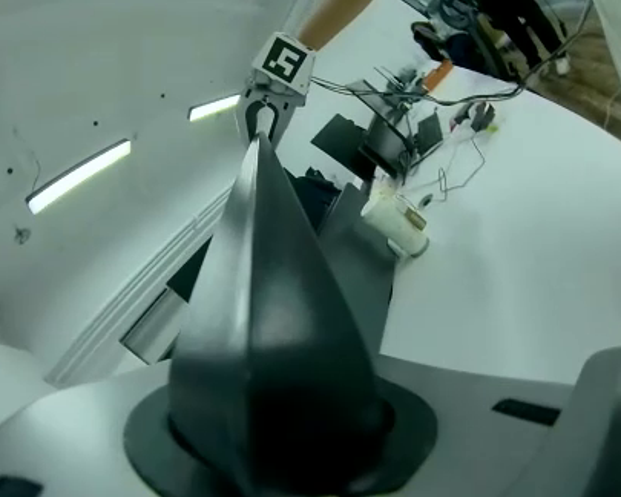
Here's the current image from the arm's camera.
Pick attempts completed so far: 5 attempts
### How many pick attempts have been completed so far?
5 attempts

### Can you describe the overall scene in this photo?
A wide-angle, tilted view shows a large dark, pointed piece of equipment in the foreground, with a white device bearing a square black-and-white marker near its tip. Behind it is a white surface with a pale cylindrical object, cables and a clutter of dark items. Pale walls and lit light fixtures are on the left, and part of a person is visible at the top right.

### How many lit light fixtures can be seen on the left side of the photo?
There are two lit light fixtures.

### Which is closer to where the photo was taken from, point (341, 152) or point (387, 54)? Use a full sentence.
When point (341, 152) and point (387, 54) are compared by distance to the camera, the closer is point (341, 152).

### Depth of point (132, 102) from the viewer? Roughly is fine. Use a full sentence.
In this image, the depth of point (132, 102) is roughly 2.0 m.

### How far off is the point at (428, 132) from whoever took this picture? Roughly is fine. Use a full sentence.
The point at (428, 132) is at a depth of 1.1 m.

